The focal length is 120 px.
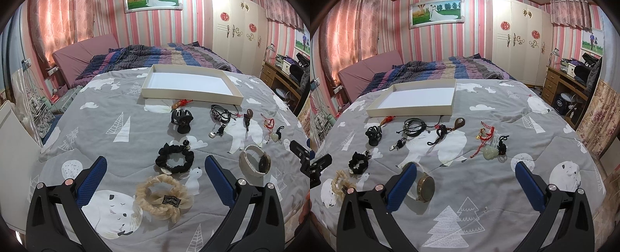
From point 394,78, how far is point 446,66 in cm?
80.8

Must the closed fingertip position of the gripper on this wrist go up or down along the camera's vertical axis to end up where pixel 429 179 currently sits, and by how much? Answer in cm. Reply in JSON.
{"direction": "down", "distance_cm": 4.5}

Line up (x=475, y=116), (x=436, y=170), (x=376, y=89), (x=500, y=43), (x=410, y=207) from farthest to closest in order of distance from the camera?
(x=500, y=43) > (x=376, y=89) > (x=475, y=116) > (x=436, y=170) > (x=410, y=207)

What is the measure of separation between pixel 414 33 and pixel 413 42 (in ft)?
0.780

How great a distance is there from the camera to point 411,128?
29.5cm

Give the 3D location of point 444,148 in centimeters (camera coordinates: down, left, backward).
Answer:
(4.6, 4.6, -25.2)

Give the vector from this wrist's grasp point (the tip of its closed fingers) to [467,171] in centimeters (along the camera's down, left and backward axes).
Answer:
(4.6, -0.3, -8.2)

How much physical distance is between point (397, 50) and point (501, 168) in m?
3.420

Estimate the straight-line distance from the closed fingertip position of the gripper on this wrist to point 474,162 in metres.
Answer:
0.105

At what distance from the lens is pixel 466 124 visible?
31.5 centimetres

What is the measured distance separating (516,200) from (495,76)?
4.122 ft

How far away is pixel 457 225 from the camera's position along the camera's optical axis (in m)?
0.134

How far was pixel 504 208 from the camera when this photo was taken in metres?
0.154

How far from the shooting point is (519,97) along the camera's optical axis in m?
0.444

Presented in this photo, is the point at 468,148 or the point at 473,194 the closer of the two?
the point at 473,194

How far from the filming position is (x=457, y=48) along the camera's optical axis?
2.466 meters

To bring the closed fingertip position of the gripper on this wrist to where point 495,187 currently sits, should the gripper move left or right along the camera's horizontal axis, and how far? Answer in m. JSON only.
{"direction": "right", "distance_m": 0.051}

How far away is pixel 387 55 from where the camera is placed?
1.833 m

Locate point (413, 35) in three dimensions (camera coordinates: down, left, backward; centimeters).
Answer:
(-224.8, 129.0, -208.6)

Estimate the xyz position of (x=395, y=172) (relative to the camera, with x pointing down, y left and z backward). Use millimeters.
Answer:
(91, 141, -200)

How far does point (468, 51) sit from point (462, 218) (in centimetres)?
313.0

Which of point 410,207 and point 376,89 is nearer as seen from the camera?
point 410,207

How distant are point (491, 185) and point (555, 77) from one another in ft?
7.826

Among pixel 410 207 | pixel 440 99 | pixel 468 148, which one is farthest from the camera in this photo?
pixel 440 99

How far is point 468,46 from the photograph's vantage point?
244.4cm

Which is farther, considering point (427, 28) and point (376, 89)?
point (427, 28)

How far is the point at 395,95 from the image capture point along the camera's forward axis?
47.0 centimetres
